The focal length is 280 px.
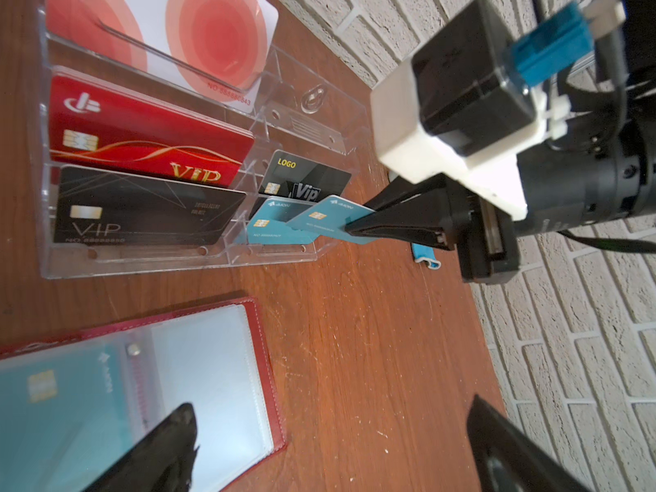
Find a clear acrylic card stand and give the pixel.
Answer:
(139, 263)

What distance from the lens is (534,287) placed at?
59.3cm

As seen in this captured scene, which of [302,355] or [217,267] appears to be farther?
[302,355]

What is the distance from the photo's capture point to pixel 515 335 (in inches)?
23.90

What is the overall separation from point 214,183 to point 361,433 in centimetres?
24.2

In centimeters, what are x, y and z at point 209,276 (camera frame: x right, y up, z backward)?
(-8.6, -2.1, -20.1)

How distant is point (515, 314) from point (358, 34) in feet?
2.051

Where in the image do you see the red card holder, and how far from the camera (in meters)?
(263, 340), 0.206 meters

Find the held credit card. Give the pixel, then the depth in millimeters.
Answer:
(331, 222), 216 millimeters

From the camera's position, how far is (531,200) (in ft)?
0.489

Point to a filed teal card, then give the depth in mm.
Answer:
(271, 226), 222 mm

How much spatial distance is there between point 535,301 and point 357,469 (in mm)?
557

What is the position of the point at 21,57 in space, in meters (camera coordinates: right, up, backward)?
(-0.177, 0.102, -0.167)

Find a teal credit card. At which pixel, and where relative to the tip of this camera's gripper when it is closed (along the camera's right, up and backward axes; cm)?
(44, 392), offset (-12.7, -0.6, -3.0)

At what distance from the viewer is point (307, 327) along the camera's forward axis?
0.823 ft

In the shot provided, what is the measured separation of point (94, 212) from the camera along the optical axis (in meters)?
0.140

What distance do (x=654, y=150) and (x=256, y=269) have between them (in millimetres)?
245

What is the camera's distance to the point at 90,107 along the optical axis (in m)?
0.118

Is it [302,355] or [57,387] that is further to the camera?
[302,355]

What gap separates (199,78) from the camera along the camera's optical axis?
15.5 cm

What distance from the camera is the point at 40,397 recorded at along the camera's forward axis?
12.0 centimetres

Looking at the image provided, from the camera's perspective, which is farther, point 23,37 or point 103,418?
point 23,37
